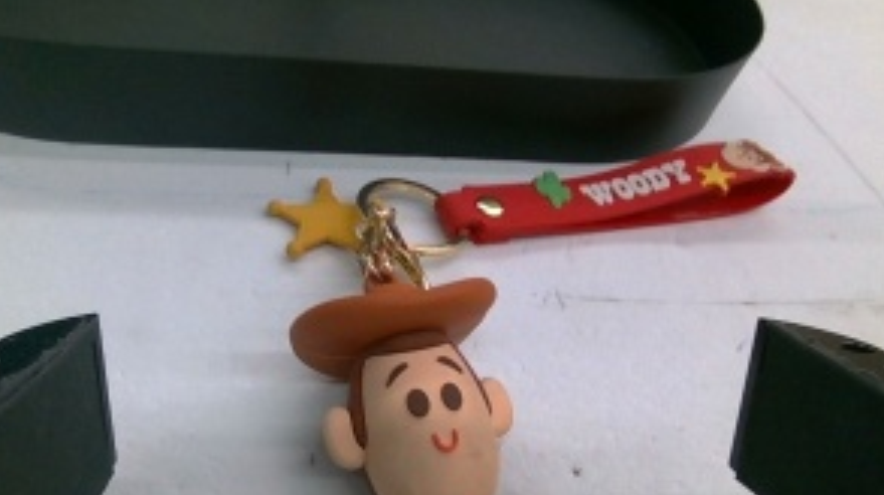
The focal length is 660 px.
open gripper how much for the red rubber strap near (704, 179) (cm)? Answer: Roughly 1.8 cm.
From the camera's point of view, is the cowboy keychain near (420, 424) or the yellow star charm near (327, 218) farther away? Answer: The yellow star charm.
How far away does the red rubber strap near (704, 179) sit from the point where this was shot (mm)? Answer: Roughly 183 mm.
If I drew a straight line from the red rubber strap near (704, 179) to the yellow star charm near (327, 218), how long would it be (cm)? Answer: Roughly 10.7 cm.
